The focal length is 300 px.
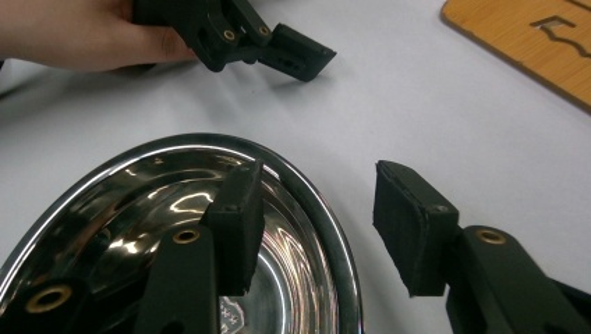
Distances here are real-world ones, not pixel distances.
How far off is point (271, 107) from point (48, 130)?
0.176m

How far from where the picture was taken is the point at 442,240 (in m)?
0.070

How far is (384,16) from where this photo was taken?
20.1 centimetres

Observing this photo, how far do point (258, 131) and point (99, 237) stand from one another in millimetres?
96

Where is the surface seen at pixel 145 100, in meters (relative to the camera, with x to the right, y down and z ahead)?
(-0.107, -0.047, 0.216)

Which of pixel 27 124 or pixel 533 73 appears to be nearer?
pixel 533 73

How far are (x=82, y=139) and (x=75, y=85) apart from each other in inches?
2.51

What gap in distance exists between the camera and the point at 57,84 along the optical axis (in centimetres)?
25.1

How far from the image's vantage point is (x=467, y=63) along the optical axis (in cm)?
16.9

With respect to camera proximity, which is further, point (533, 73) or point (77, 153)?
point (77, 153)

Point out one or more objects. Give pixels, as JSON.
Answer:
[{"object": "bowl", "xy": [126, 202]}]

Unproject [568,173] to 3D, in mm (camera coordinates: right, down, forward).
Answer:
(120, 3, 132)

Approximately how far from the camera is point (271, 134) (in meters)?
0.178

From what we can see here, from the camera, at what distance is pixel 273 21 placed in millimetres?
224

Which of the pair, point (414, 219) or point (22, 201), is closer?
point (414, 219)

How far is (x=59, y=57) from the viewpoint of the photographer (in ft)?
0.580

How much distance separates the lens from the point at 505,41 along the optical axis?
0.547ft

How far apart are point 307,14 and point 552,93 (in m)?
0.157
